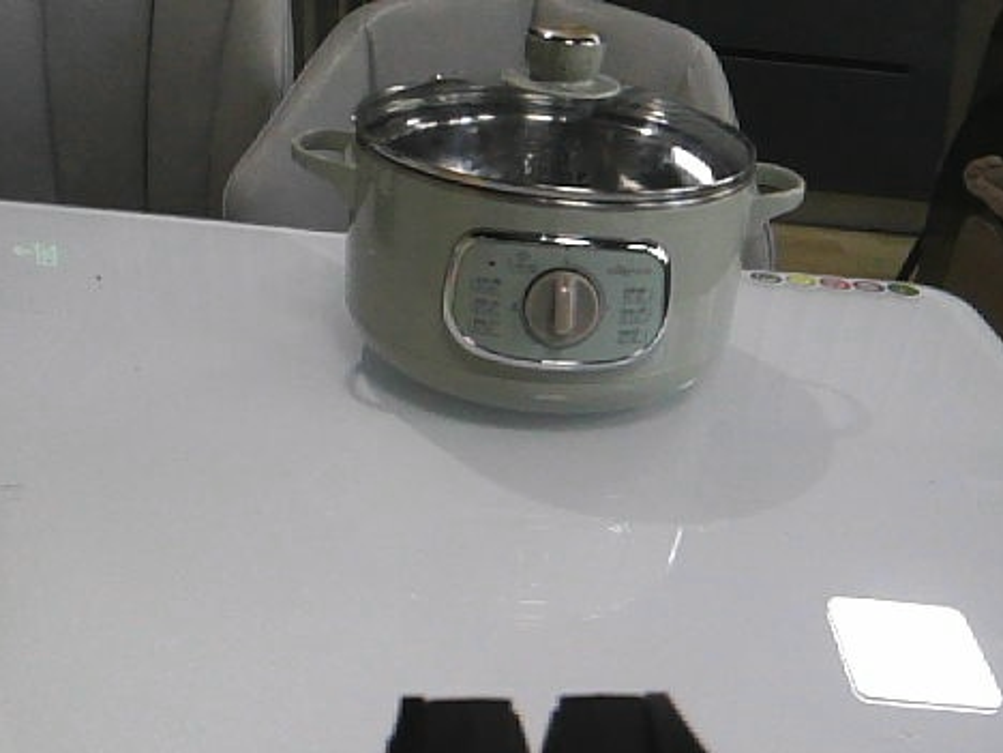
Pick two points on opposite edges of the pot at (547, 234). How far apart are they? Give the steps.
Physical size ≈ 25.3 cm
Edges: (355, 111), (718, 348)
Size in pixels = √((718 − 355)² + (348 − 111)²) = 434 px
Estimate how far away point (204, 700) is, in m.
0.412
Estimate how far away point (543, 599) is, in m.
0.478
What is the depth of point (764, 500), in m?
0.572
